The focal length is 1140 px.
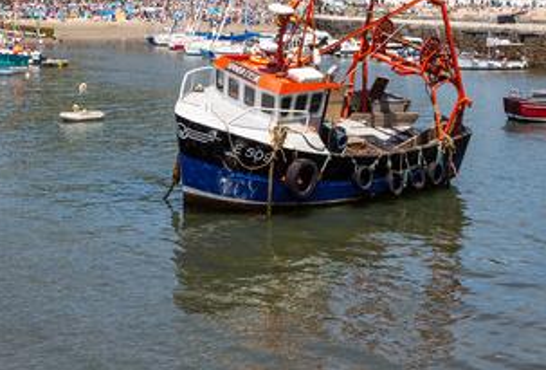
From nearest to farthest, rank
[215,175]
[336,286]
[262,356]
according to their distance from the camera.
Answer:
[262,356] → [336,286] → [215,175]

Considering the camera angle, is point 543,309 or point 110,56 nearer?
point 543,309

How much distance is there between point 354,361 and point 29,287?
6.30m

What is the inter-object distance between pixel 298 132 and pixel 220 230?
2974 millimetres

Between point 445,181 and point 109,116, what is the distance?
56.2 ft

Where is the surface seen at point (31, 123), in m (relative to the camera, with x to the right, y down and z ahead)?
(-9.01, -2.27, 42.15)

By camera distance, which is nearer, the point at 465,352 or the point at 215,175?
the point at 465,352

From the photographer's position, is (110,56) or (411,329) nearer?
(411,329)

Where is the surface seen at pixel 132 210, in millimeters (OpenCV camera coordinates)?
(-3394, 614, 27548)

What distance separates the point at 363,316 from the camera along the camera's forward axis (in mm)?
20073

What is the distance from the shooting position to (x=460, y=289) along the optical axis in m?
22.1

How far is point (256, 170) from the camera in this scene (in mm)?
26329

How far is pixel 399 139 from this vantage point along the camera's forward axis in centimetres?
3103

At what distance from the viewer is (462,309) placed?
2073cm

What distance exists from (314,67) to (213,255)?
6546 mm

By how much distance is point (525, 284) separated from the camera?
22536mm

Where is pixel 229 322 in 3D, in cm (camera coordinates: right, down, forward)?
(-74, 232, 1955)

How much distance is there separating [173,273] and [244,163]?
188 inches

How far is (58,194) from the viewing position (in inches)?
1141

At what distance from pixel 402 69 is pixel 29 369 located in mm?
16835

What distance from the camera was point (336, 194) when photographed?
27.8 m

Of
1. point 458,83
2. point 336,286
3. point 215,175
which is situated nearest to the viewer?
point 336,286

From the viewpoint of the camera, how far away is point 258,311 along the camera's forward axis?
797 inches
